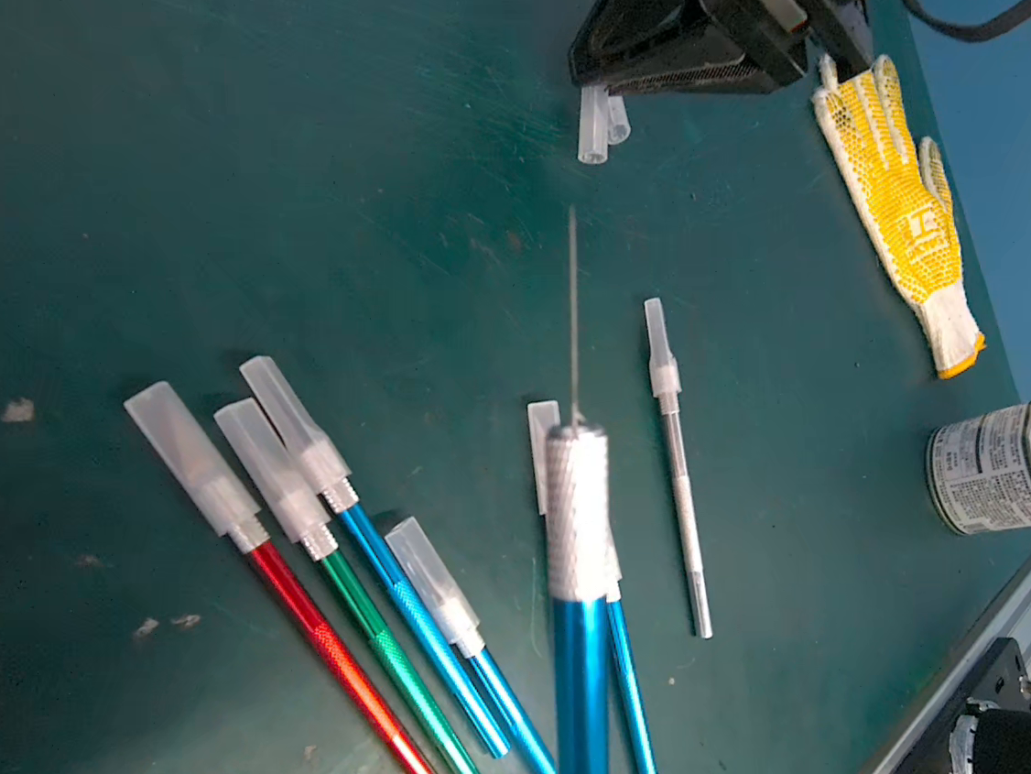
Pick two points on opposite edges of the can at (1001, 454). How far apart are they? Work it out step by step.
Physical size: about 7.0 cm
Edge pixels: (996, 410), (1012, 528)
Apparent size = sqrt((1012 - 996)^2 + (528 - 410)^2) = 119 px
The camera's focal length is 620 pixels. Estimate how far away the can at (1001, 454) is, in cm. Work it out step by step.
Depth = focal length * physical size / apparent size = 620 * 7.0 / 119 = 36.5 cm
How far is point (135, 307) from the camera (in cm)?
16.7
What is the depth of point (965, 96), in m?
0.484
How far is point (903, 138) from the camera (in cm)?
42.6
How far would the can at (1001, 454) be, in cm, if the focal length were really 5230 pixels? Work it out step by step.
Depth = focal length * physical size / apparent size = 5230 * 7.0 / 119 = 307.6 cm
